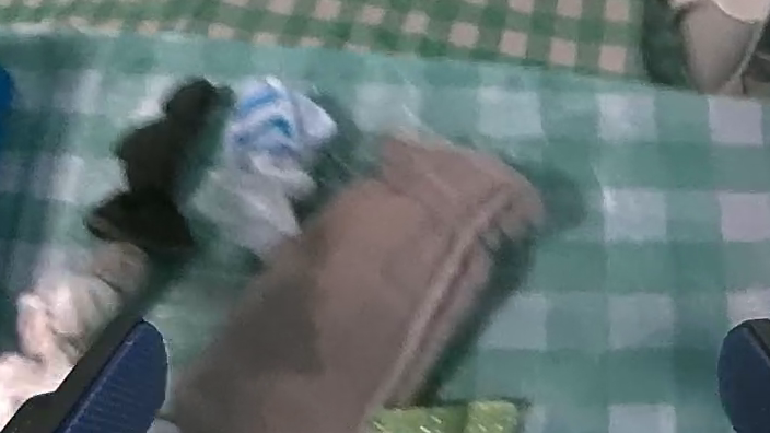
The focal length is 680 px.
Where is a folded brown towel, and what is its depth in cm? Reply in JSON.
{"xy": [362, 305], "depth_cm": 29.6}
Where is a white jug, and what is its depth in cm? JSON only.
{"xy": [723, 15], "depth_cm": 94.6}
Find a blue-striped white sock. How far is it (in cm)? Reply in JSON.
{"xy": [275, 152], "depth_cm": 33.1}
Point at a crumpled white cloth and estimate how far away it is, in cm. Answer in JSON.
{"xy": [34, 349], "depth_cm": 30.2}
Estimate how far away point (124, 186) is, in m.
0.37
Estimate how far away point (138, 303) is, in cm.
34.1
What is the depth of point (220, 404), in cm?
29.8
